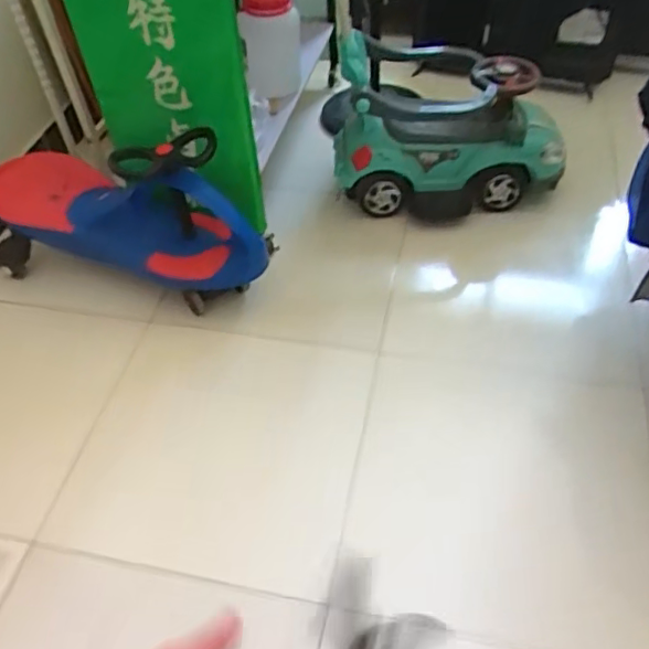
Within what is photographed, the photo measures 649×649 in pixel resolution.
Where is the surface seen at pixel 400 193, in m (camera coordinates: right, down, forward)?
(0.202, -0.349, 1.715)

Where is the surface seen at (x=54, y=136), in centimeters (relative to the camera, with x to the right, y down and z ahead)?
(-86.7, -60.5, 206.8)

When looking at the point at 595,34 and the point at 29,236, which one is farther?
the point at 595,34

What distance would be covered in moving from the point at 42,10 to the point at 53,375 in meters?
1.04

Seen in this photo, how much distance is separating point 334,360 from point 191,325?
1.279 ft

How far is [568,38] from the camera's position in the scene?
204.4cm

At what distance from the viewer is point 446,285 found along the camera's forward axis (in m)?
1.97

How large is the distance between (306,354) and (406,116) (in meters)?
0.62

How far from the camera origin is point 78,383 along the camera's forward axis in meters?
1.79

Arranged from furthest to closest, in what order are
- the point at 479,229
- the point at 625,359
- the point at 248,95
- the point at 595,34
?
the point at 595,34, the point at 479,229, the point at 248,95, the point at 625,359

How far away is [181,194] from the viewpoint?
59.56 inches

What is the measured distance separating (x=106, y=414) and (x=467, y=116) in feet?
4.01

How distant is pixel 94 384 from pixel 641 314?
138.2 cm

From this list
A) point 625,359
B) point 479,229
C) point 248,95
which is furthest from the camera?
point 479,229

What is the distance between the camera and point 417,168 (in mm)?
1705

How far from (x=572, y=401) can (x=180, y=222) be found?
99.2 centimetres

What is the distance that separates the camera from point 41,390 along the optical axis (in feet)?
5.99

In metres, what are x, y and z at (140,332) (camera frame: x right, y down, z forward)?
(-0.481, 0.022, 1.684)

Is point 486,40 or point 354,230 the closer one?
point 354,230

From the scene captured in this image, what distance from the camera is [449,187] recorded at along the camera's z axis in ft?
5.66

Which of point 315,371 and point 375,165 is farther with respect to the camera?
point 375,165

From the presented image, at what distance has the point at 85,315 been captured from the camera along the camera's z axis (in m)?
1.72

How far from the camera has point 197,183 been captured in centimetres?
149.8
